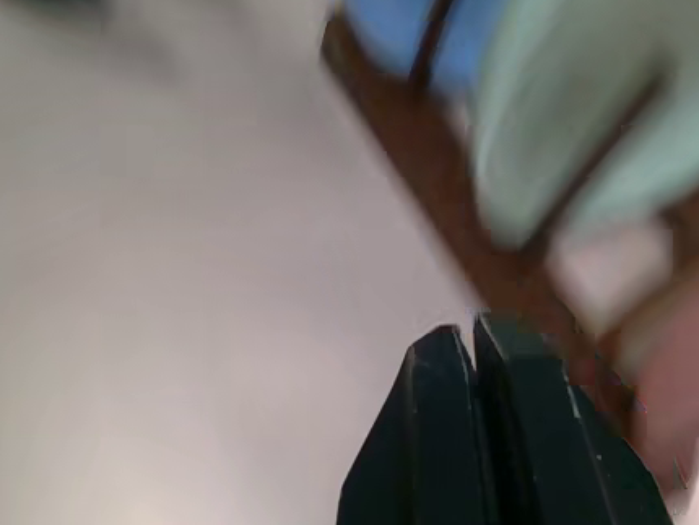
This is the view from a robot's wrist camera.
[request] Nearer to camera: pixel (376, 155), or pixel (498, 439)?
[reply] pixel (498, 439)
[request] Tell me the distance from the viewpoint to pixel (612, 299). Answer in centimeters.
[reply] 22.2
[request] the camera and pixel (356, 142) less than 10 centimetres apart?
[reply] No
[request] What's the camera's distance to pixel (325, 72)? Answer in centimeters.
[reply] 25.2
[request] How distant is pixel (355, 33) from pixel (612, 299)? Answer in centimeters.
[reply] 13.7
